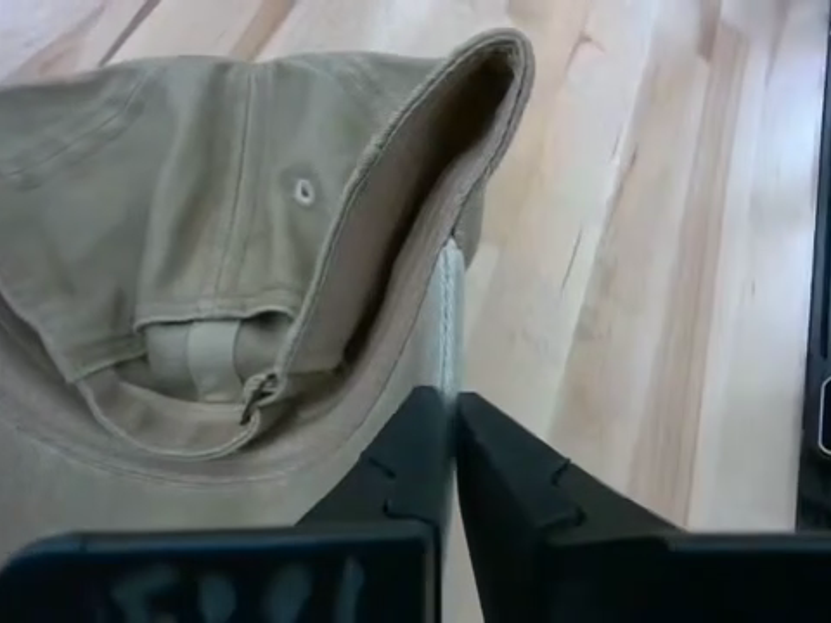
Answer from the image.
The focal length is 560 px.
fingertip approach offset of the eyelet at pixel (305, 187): 10 centimetres
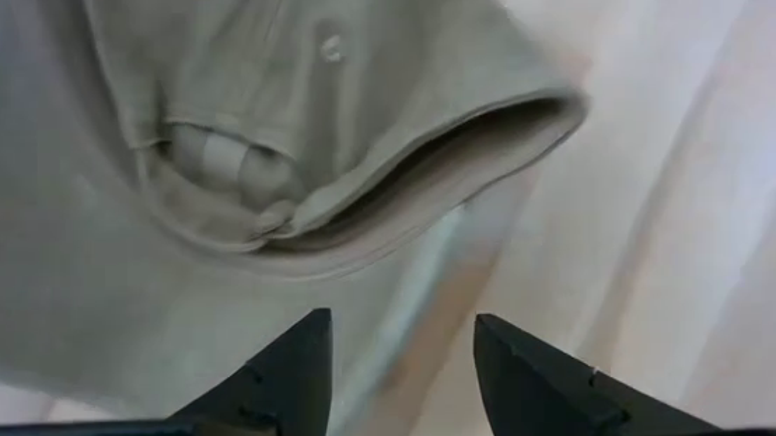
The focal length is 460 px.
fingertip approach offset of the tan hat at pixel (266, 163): 7 centimetres
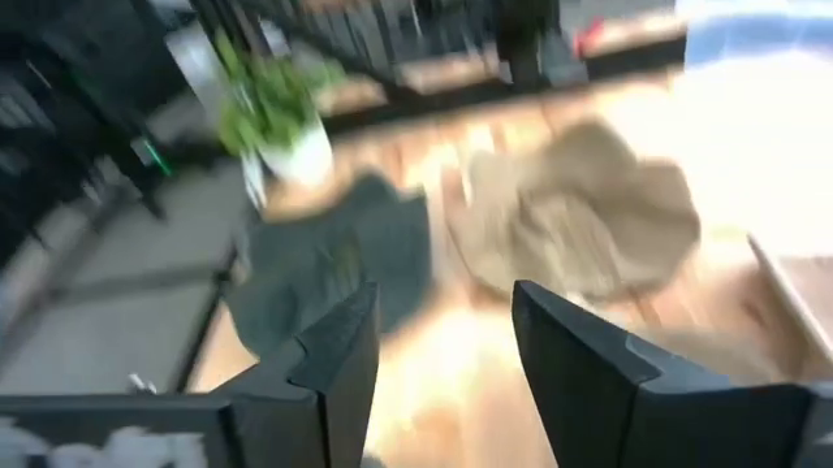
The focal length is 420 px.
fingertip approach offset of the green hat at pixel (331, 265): 28 centimetres
